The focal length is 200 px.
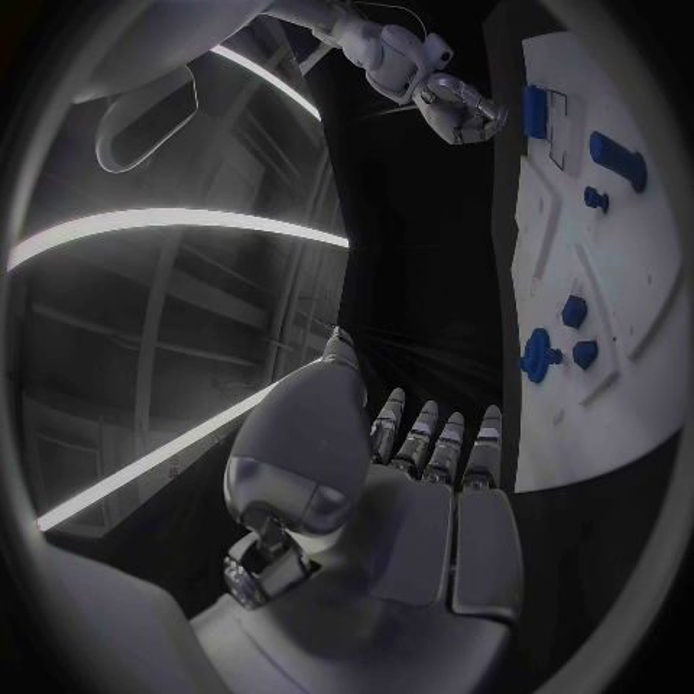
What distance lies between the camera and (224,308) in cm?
191.7

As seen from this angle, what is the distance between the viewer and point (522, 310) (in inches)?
10.36

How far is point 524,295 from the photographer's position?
25.8cm

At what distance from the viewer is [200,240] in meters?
1.577

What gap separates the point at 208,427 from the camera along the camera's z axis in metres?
1.293
